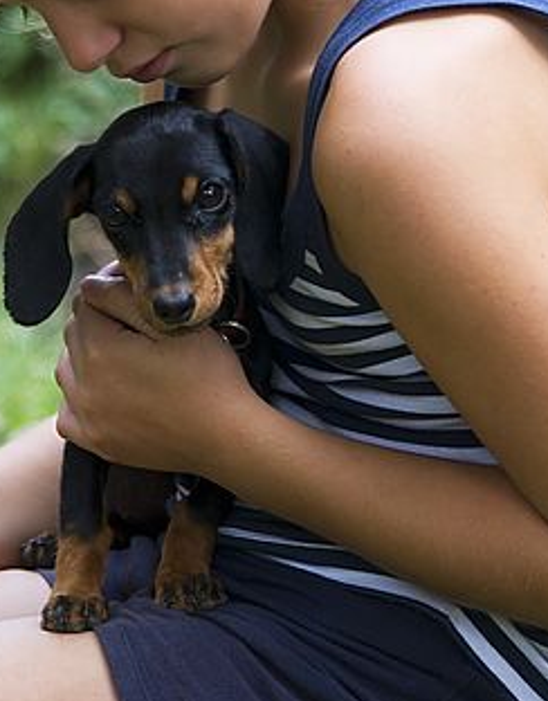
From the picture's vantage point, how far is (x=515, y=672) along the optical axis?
2.62 m

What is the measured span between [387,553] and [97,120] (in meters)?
4.06

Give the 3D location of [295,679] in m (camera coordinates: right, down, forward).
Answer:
(0.02, 0.37, 2.55)

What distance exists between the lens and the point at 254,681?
254 cm

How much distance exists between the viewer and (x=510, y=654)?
2615 millimetres

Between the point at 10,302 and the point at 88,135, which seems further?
the point at 88,135

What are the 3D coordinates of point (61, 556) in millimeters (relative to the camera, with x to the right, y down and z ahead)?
(-249, 241, 2674)

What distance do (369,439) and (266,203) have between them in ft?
0.98

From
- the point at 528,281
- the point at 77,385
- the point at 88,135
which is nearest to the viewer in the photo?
the point at 528,281

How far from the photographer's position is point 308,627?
102 inches

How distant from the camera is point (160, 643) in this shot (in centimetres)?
255

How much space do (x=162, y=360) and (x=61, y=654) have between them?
35 cm

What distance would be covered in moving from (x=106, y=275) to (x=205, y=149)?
0.90 feet

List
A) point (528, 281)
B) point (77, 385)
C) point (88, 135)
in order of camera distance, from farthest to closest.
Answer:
point (88, 135) > point (77, 385) > point (528, 281)

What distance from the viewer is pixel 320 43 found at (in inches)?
102

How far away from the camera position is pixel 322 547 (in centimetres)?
264

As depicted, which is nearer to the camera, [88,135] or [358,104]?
[358,104]

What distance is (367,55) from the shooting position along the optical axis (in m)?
2.33

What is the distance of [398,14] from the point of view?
236 cm

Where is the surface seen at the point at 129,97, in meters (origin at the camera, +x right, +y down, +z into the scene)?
(-0.41, -0.71, 6.37)

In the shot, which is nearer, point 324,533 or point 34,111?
point 324,533

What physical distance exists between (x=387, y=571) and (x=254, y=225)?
42cm

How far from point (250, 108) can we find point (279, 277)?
29 centimetres
